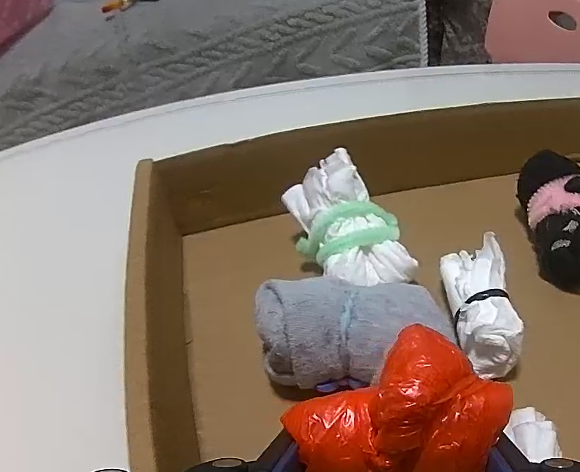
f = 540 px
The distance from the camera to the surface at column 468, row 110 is twenty-six centimetres.
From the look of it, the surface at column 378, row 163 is twenty-seven centimetres from the camera.
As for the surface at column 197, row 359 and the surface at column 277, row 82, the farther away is the surface at column 277, row 82.
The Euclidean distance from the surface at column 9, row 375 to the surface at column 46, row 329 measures three centimetres.
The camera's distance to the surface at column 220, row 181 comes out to twenty-six centimetres.
